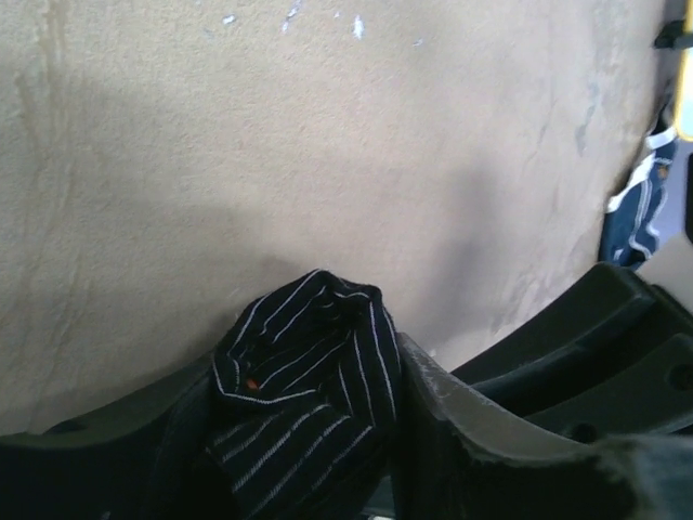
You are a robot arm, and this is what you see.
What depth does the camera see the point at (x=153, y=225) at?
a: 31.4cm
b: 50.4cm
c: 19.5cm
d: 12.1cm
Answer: d
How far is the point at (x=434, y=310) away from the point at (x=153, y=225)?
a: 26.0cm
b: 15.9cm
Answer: b
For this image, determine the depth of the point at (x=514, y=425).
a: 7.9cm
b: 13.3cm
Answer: a
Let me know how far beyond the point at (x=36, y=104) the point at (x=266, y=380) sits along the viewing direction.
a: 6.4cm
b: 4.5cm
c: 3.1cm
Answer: c
